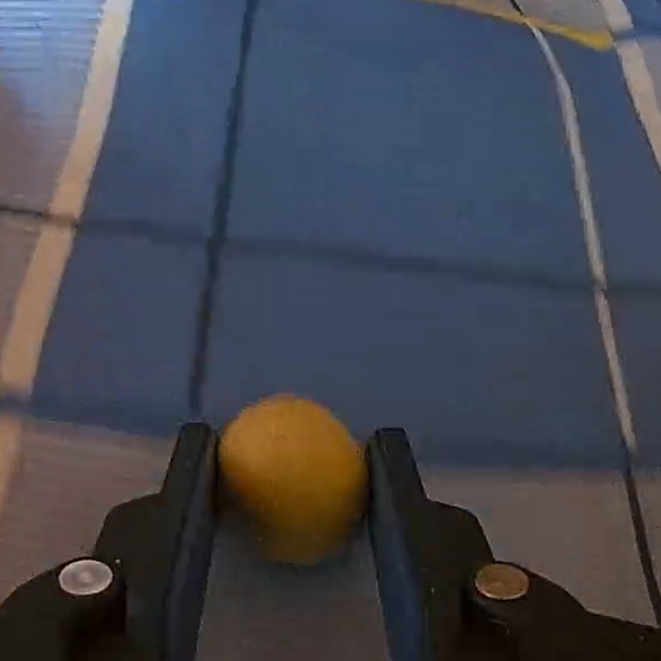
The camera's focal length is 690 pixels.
(1) Please work out how wide the small yellowish round fruit near (291, 464) is. I need it in millimeters.
Solution: About 21 mm across.
(2) From where this photo was taken, how far away is the small yellowish round fruit near (291, 464), in millimeters?
Solution: I'd estimate 104 mm.
